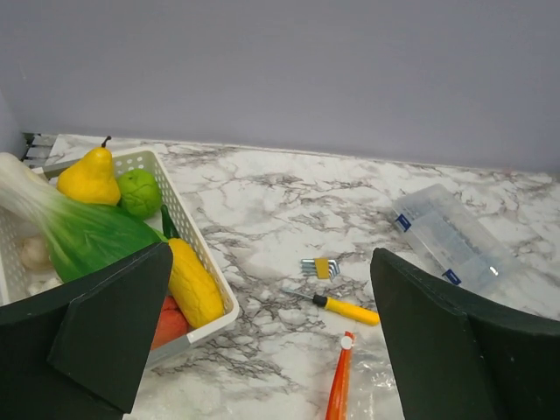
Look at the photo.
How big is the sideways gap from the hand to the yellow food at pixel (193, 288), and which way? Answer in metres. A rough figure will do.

left by 0.09

